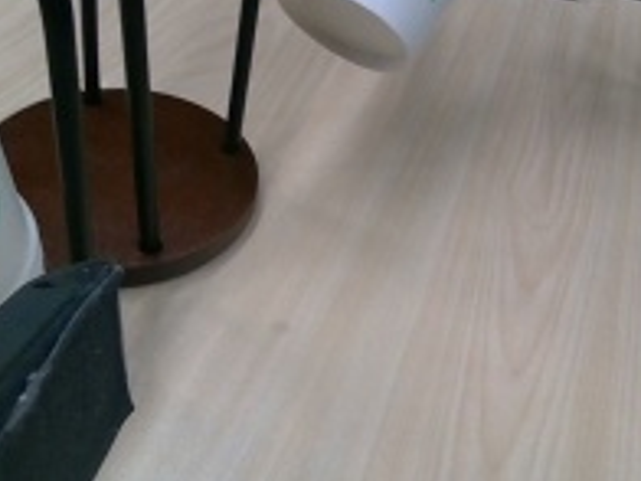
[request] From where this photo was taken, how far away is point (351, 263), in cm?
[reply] 26.9 centimetres
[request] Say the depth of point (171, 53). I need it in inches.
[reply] 14.2 inches
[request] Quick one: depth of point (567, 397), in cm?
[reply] 23.7 centimetres
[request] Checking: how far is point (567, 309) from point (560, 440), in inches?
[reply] 2.4 inches
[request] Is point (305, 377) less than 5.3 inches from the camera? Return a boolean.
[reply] False
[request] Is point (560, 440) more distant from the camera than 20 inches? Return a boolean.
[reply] False
